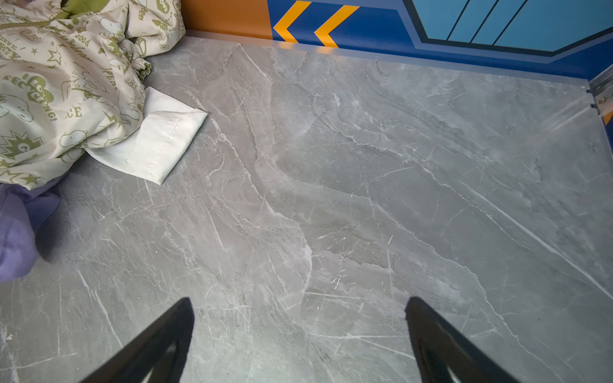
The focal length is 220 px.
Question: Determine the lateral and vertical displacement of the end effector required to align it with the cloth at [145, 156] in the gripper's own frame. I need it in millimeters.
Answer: 230 millimeters left and 23 millimeters down

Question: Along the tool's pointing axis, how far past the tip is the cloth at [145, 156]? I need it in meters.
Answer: 0.253 meters

